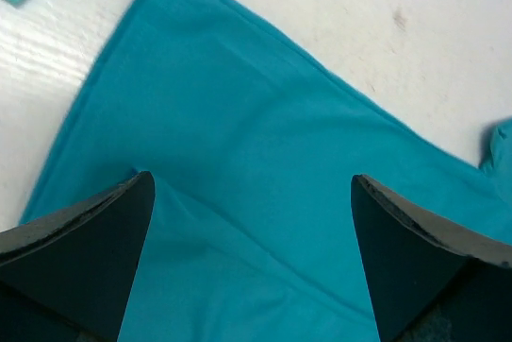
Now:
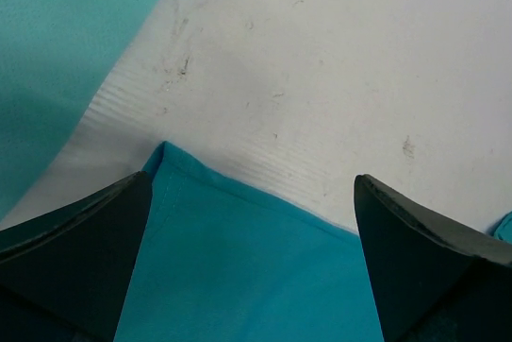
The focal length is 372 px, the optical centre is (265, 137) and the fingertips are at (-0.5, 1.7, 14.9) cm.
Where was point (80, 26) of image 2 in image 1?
out of view
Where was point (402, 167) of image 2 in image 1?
[393, 37]
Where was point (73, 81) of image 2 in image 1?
out of view
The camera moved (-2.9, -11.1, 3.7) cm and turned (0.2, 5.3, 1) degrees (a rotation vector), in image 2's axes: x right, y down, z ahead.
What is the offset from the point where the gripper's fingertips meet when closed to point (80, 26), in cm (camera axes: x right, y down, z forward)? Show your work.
In image 1: out of view, so can't triangulate
Depth by eye ≈ 13.4 cm
Right of the camera = (x − centre x) × depth / focal length = (80 − 265) × 13.4 / 372 = -6.7 cm
Down from the camera = (y − centre y) × depth / focal length = (26 − 137) × 13.4 / 372 = -4.0 cm
Offset = (right, down, depth) − fingertips = (-6.7, -4.0, 13.4) − (-0.5, 1.7, 14.9) = (-6.2, -5.7, -1.5) cm
Would the fingertips close on that exact spot? no
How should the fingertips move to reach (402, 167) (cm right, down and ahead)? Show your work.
In image 1: (393, 37)
Lens distortion: small
Without the rotation = (393, 37) rotated by (-0.2, -5.3, -1) degrees = (354, 39)
Shift in y = 39 − 167 = -128 px
Pixels from centre = 39 − 137 = -98 px
Depth = (focal length × move down − pixels from centre × move ahead) / shift = (372 × (-11.1) − (-98) × 3.7) / (-128) = (-4129.2 − (-362.6)) / (-128) = -3766.6 / (-128) = 29.4 cm
Right of the camera = (x − centre x) × depth / focal length = (402 − 265) × 29.4 / 372 = 10.8 cm
Down from the camera = (y − centre y) × depth / focal length = (167 − 137) × 29.4 / 372 = 2.4 cm
Offset = (right, down, depth) − fingertips = (10.8, 2.4, 29.4) − (-0.5, 1.7, 14.9) = (11.3, 0.7, 14.5) cm
Would the fingertips close on that exact spot? no
